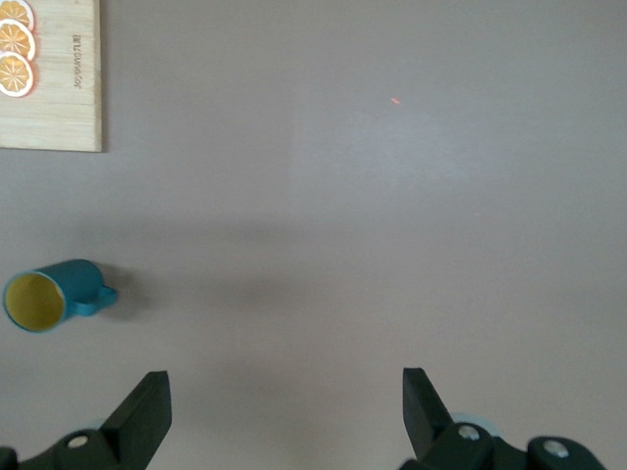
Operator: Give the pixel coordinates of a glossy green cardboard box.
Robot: I can't see the glossy green cardboard box here.
